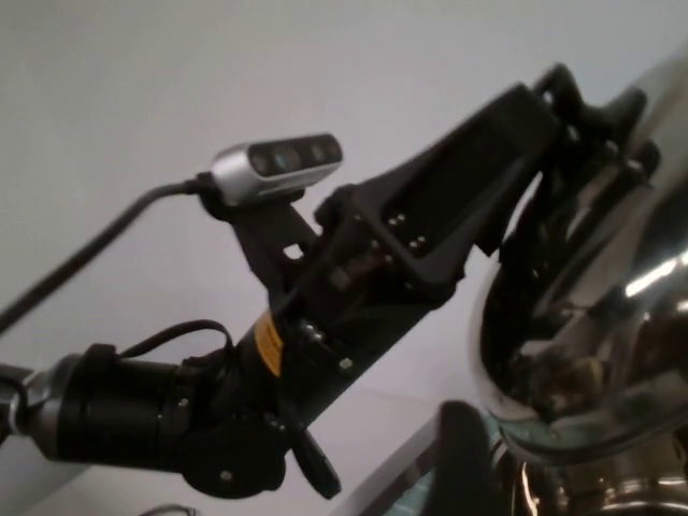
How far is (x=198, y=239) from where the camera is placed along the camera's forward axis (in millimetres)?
952

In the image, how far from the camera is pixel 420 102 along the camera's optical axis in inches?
27.62

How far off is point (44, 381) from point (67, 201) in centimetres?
87.8

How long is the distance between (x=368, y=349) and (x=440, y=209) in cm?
7.6

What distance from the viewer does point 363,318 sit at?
26.5cm

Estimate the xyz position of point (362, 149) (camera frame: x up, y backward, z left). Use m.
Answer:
(0.138, -0.765, -0.033)

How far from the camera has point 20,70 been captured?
1.06m

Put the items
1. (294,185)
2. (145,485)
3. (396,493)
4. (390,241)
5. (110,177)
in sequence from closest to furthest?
(390,241), (294,185), (396,493), (145,485), (110,177)

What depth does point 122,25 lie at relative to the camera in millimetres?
893

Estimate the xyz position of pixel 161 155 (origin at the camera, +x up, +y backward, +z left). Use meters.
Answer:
(0.163, -0.950, 0.254)

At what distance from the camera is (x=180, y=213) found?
951 millimetres

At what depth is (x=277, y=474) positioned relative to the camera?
33.4 cm

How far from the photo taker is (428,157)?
240 mm

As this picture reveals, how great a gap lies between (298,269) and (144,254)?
2.666ft

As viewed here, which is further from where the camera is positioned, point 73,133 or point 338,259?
point 73,133

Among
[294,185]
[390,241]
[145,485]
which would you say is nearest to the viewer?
[390,241]

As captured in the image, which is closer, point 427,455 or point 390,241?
point 390,241

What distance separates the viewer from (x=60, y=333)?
127.0 centimetres

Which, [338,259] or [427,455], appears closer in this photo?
[338,259]

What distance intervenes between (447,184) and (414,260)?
0.03 m

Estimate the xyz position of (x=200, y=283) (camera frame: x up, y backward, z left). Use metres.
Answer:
(-0.026, -0.993, 0.207)

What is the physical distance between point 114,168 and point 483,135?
2.926ft

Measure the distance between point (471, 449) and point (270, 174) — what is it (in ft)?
0.71
